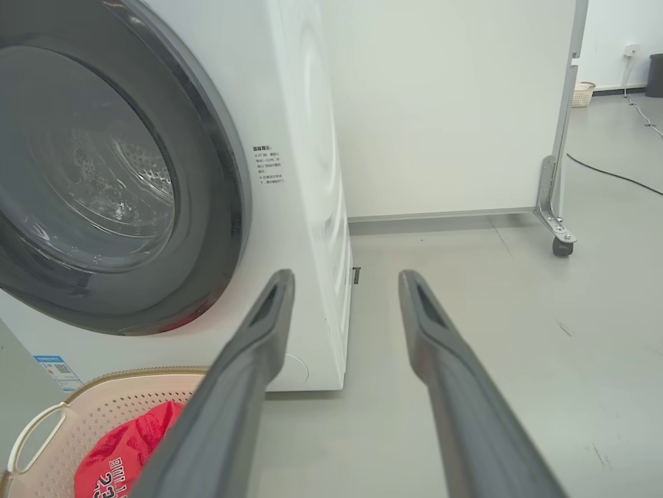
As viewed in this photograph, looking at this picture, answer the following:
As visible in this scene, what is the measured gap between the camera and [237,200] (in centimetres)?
38.3

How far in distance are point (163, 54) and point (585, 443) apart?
0.672 metres

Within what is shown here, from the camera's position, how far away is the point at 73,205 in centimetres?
50.1

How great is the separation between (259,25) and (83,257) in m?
0.409

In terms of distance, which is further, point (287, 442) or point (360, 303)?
point (360, 303)

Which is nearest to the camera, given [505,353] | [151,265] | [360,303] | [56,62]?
[56,62]

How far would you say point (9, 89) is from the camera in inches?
15.66

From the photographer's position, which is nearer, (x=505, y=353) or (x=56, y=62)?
(x=56, y=62)

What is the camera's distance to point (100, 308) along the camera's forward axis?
1.607 feet

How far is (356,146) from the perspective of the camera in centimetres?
94.3

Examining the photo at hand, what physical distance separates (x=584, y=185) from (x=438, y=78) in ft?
2.158

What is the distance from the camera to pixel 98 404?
0.518 metres

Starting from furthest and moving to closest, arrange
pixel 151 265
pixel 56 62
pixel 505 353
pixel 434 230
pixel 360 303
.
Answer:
pixel 434 230 > pixel 360 303 > pixel 505 353 > pixel 151 265 > pixel 56 62

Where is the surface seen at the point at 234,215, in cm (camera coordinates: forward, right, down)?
(38.8, -11.3, -3.8)

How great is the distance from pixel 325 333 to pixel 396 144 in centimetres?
60.1

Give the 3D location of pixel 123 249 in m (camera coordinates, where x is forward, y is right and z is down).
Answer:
(0.500, -0.313, 0.001)

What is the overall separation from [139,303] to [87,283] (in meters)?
0.096

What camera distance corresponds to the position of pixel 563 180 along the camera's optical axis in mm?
884

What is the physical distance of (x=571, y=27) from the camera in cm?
75.3

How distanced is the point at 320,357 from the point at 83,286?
377 millimetres

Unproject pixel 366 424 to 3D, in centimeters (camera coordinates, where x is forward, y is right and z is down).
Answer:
(53.0, 5.4, 28.6)

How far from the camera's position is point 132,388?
1.737 ft

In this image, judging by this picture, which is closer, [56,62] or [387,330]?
[56,62]
